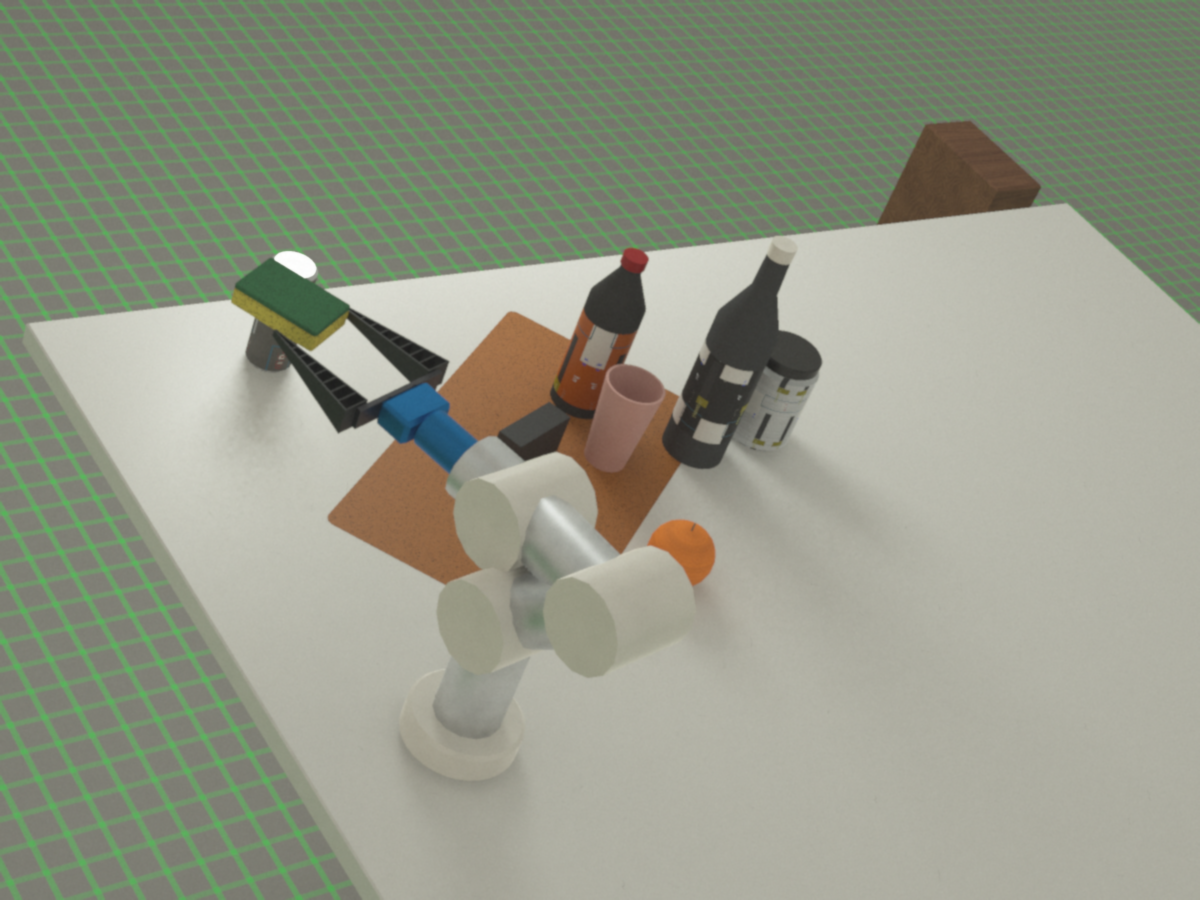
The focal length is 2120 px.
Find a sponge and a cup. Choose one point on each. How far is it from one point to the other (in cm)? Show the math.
Sponge: at (290, 304), depth ~ 202.8 cm
Cup: at (622, 415), depth ~ 235.8 cm
Offset across the image ~ 33.6 cm
Depth offset = 235.8 - 202.8 = 33.0 cm
Straight-line distance = sqrt(offset across the image**2 + depth offset**2) = sqrt(33.6**2 + 33.0**2) = 47.1 cm
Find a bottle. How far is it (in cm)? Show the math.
Pixel: (729, 366)
Edges: (706, 337), (765, 364)
Span in the image = sqrt((765 - 706)**2 + (364 - 337)**2) = 65 px
Real span ~ 7.3 cm
Depth = focal length * real span / span in the image = 2120 * 7.3 / 65 = 238.1 cm
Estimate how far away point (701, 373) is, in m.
2.41
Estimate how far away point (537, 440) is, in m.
2.35
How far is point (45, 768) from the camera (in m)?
2.81
